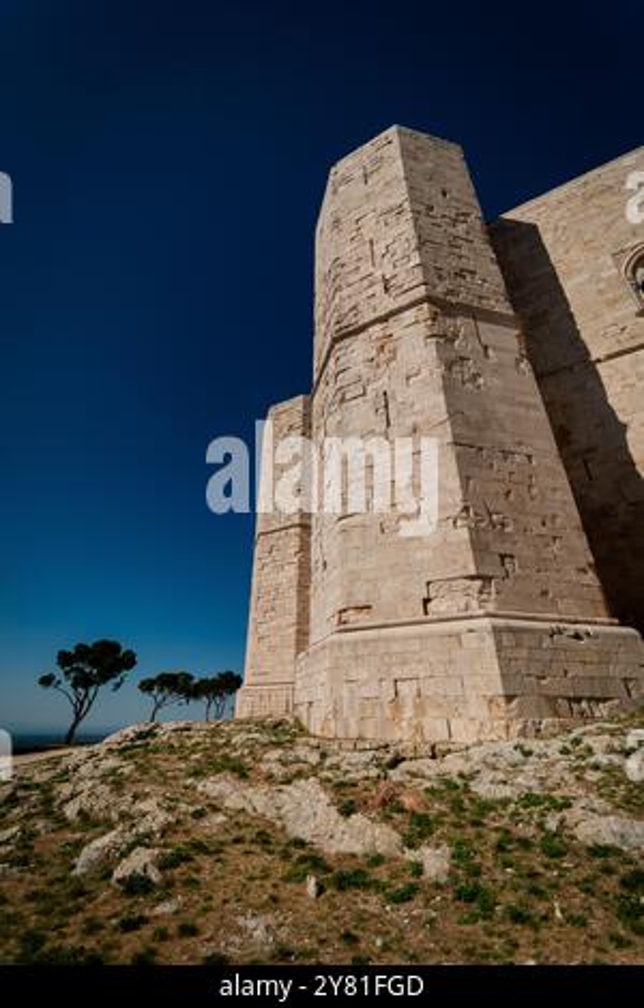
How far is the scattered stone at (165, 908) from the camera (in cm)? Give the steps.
Edge pixels: (151, 912), (182, 903)
True size ≈ 23.3 cm
Apparent size = √((182 − 151)² + (912 − 903)²) = 32 px
Focal length ≈ 500 px
Depth = focal length × true size ÷ apparent size = 500 × 23.3 ÷ 32 = 364.1 cm
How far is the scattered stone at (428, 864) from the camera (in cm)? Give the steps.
Edge pixels: (405, 856), (451, 856)
True size ≈ 35.8 cm
Apparent size = 451 − 405 = 46 px
Depth = focal length × true size ÷ apparent size = 500 × 35.8 ÷ 46 = 389.1 cm
